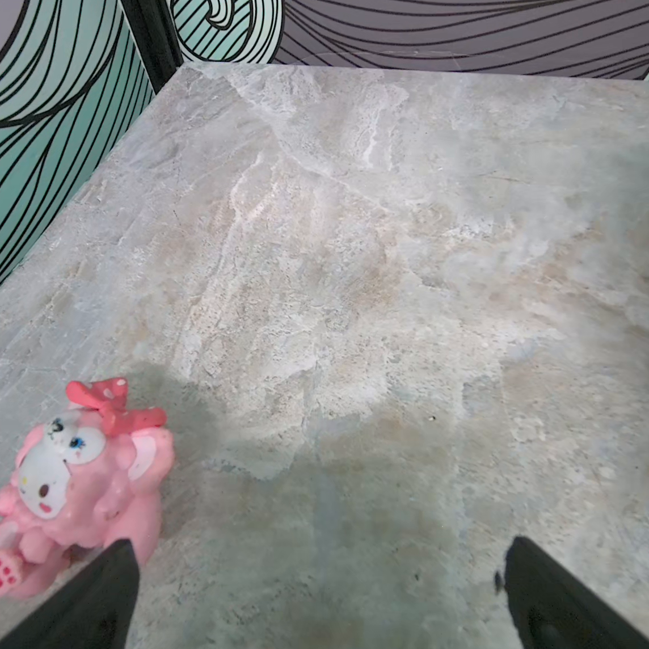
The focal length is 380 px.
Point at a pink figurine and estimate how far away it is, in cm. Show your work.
Pixel: (71, 485)
Endpoints: (15, 461), (155, 548)
Size in pixels = √((155 - 15)² + (548 - 461)²) = 165 px
True size ≈ 5.5 cm
Depth = focal length × true size / size in pixels = 380 × 5.5 / 165 = 12.7 cm
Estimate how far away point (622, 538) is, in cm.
14.1
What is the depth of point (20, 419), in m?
0.181
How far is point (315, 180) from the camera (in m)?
0.265
